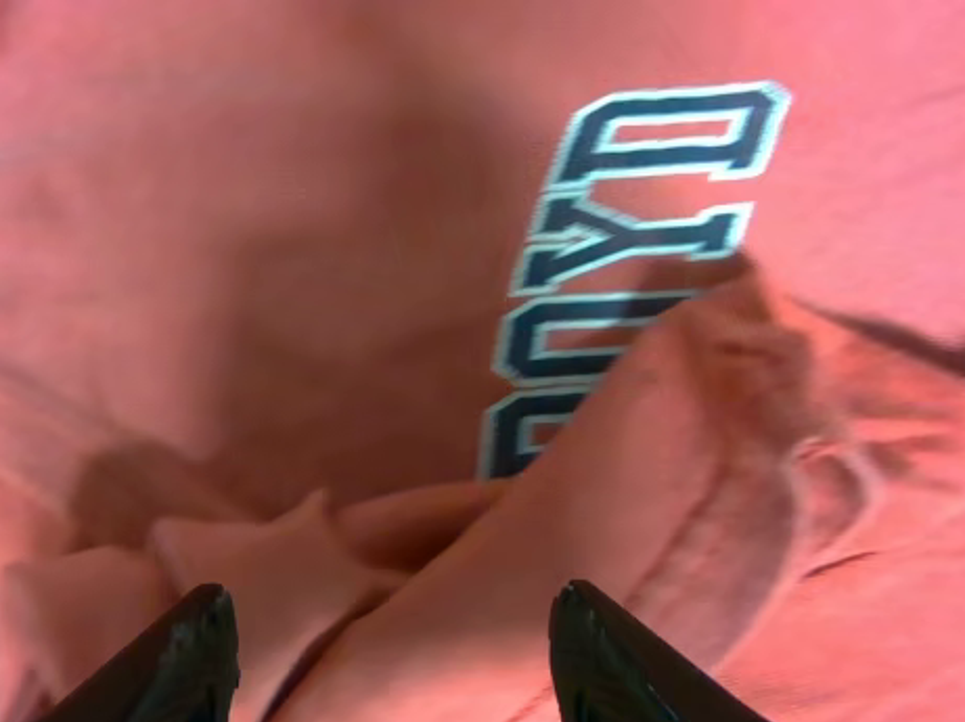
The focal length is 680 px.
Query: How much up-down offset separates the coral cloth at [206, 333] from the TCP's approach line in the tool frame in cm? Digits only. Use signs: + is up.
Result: +1.7
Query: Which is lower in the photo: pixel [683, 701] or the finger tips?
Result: pixel [683, 701]
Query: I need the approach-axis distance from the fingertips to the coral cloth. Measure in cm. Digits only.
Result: 6.4
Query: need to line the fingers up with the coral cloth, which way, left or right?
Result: left
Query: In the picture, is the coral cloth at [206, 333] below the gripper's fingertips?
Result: no
